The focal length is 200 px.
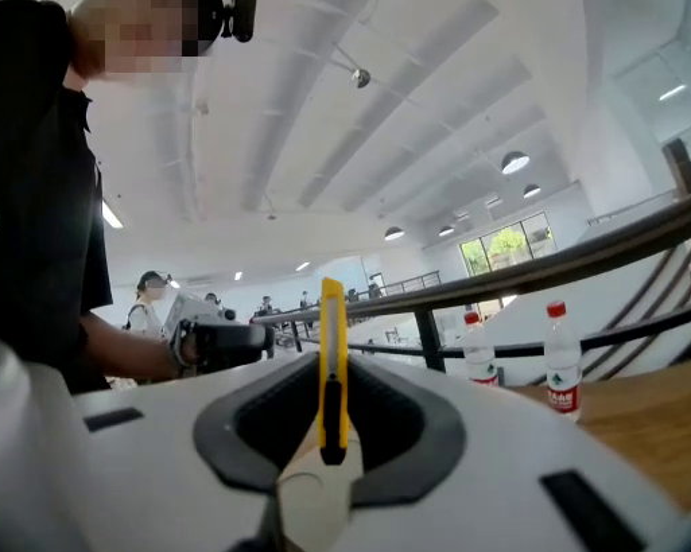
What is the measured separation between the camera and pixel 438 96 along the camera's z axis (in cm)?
243.5

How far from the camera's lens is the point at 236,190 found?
3388 millimetres

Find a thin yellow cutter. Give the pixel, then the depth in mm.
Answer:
(334,364), 103 mm

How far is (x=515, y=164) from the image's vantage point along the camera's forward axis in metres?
2.47

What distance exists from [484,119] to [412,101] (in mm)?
1656

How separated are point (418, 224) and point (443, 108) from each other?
150.84 inches

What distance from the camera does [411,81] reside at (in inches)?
86.52

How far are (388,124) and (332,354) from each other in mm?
3909

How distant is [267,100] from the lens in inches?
78.65

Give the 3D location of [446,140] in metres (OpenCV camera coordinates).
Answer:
(2.055, -2.676, 3.387)

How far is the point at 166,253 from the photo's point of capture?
3.36m

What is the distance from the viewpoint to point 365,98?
2425mm

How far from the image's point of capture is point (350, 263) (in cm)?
578.3

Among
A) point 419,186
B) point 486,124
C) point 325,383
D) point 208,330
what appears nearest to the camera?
point 325,383

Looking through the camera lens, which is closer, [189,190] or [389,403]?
[389,403]

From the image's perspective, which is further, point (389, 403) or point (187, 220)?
point (187, 220)

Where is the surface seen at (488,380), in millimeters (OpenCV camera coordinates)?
(300, 224, 364)

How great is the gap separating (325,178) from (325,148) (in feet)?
2.57
